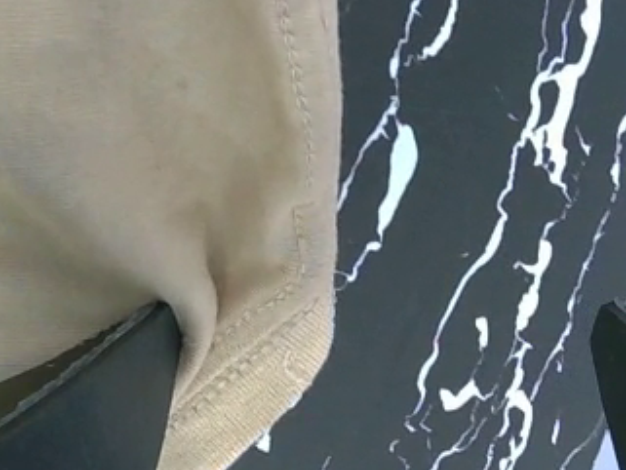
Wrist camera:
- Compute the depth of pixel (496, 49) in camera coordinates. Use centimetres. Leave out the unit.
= 18.8
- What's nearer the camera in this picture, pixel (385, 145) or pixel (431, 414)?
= pixel (385, 145)
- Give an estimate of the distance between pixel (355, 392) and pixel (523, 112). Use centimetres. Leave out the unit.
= 8.7
